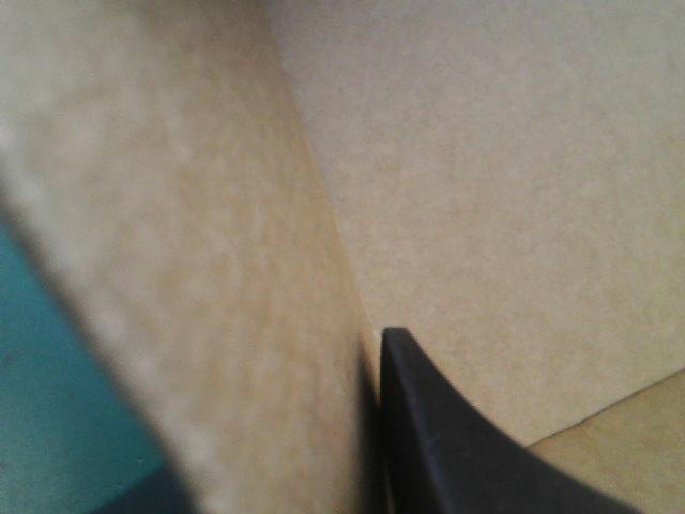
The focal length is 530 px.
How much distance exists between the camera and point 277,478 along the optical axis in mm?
60

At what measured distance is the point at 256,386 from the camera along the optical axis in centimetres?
6.2

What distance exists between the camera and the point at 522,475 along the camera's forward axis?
0.065 metres

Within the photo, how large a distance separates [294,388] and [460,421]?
0.084ft

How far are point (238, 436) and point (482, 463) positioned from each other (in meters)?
0.033

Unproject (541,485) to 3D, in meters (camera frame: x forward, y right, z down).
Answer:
(0.062, 0.023, 0.030)

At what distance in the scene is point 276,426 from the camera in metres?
0.064

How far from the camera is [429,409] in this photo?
83mm

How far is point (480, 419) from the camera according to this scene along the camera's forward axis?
80 mm

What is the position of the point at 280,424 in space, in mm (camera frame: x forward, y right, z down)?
(66, -7, 24)

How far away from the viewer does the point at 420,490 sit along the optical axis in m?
0.073

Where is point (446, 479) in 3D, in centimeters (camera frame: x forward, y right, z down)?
(6.4, 1.3, 3.0)

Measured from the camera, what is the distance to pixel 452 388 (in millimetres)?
90

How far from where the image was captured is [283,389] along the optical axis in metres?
0.070
